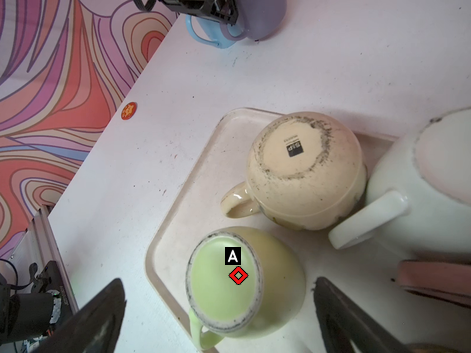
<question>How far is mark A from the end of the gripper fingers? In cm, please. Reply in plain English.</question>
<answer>It measures 3.7 cm.</answer>
